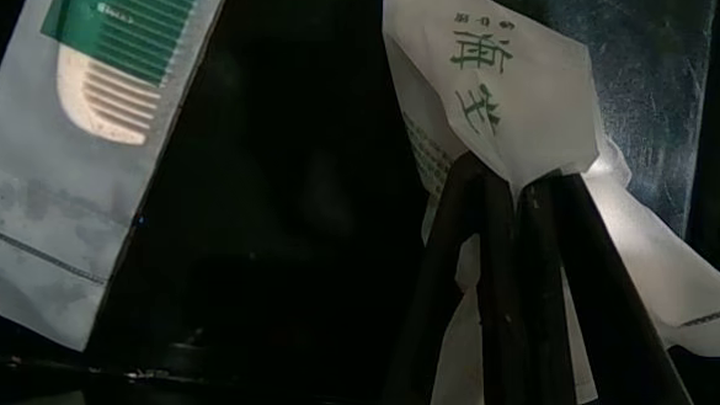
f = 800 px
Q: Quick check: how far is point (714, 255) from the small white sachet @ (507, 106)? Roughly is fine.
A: 6 centimeters
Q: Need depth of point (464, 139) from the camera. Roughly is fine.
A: 12 centimeters
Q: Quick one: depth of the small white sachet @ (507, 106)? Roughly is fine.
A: 12 centimeters
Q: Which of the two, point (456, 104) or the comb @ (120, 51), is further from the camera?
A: the comb @ (120, 51)
